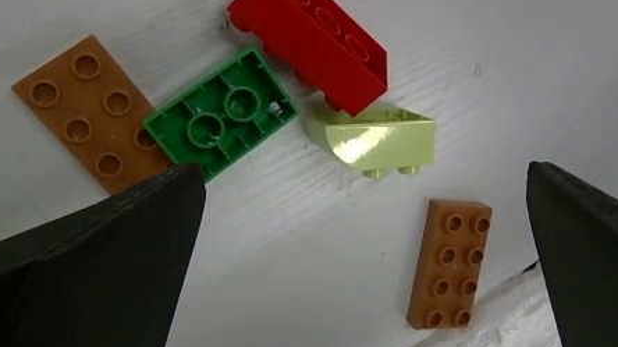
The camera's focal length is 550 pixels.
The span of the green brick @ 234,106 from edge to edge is 3 cm.
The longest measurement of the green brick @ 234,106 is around 5 cm.
